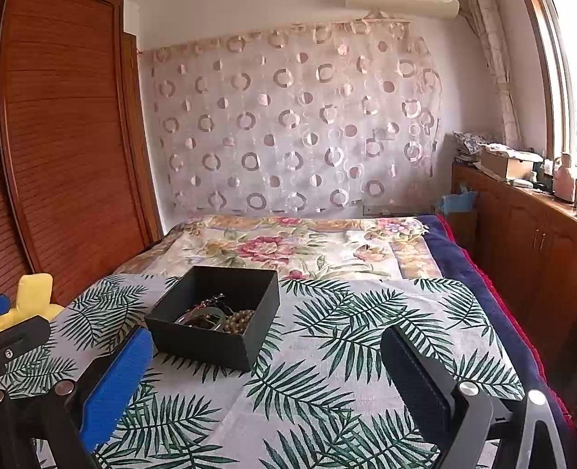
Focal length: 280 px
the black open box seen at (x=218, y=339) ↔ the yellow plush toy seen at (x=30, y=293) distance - 0.59 m
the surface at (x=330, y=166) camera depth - 2.08 m
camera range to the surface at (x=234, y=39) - 1.77 m
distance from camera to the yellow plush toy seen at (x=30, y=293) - 0.46 m
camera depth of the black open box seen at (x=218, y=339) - 0.26 m
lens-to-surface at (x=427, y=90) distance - 1.74 m
